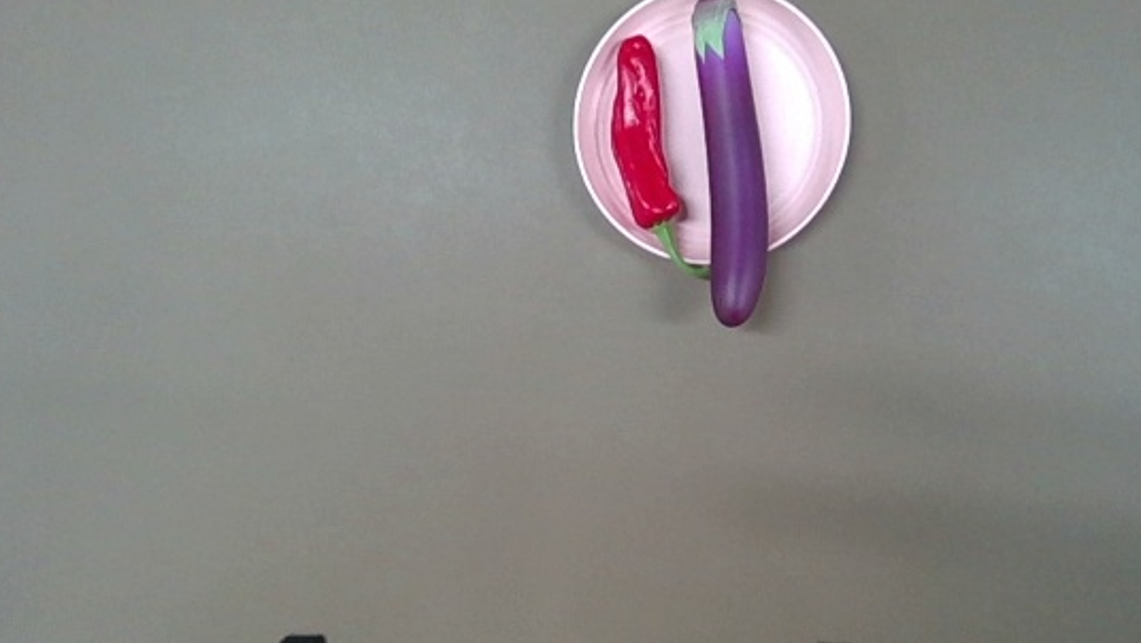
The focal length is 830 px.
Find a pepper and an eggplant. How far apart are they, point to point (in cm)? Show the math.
Pepper: at (639, 135), depth ~ 58.8 cm
Eggplant: at (737, 184), depth ~ 56.6 cm
Difference across the image ~ 7.8 cm
Depth difference = 58.8 - 56.6 = 2.2 cm
Straight-line distance = sqrt(difference across the image**2 + depth difference**2) = sqrt(7.8**2 + 2.2**2) = 8.1 cm
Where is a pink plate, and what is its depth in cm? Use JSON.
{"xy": [795, 67], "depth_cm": 60.0}
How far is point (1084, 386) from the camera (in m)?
0.628
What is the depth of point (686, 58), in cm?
60.6
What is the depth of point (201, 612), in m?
0.710
